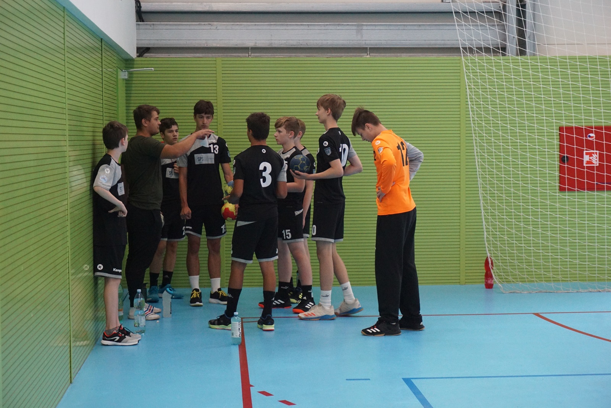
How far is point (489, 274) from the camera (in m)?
12.57
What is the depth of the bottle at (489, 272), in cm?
1261.1
